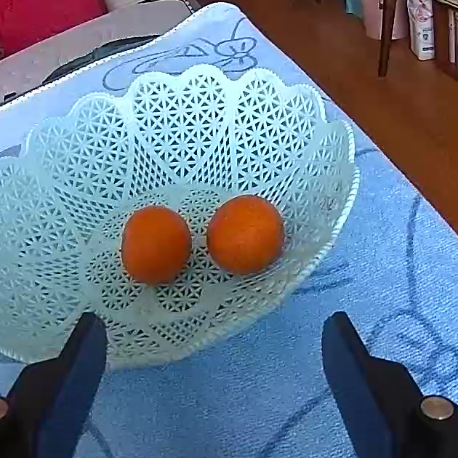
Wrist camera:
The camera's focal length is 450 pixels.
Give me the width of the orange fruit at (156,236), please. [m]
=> 0.033 meters
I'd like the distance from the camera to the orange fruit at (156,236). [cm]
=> 20.8 centimeters
